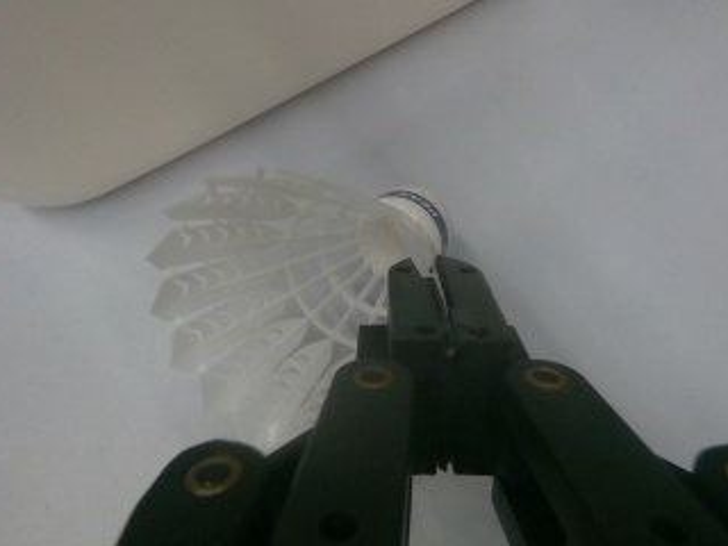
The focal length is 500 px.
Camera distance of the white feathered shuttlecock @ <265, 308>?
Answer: Roughly 5.6 in.
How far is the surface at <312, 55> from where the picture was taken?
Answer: I'd say 6.5 in.
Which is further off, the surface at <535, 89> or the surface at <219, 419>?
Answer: The more distant is the surface at <535, 89>.
